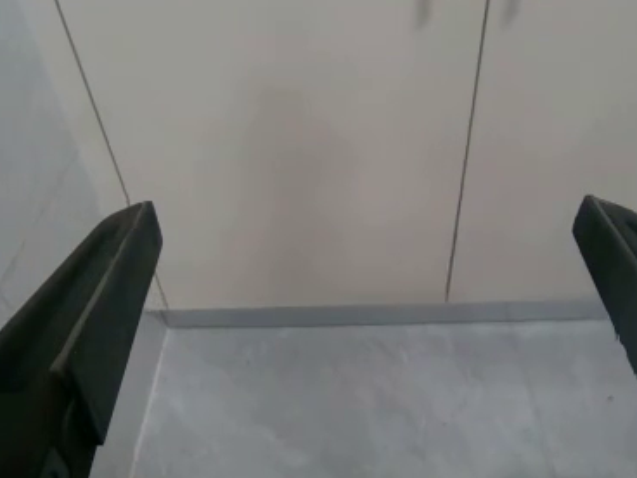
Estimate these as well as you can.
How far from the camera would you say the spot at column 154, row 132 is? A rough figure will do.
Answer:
600 millimetres
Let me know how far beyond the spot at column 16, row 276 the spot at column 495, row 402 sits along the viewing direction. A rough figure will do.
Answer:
274 millimetres
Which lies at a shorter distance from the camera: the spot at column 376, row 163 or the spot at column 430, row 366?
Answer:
the spot at column 376, row 163
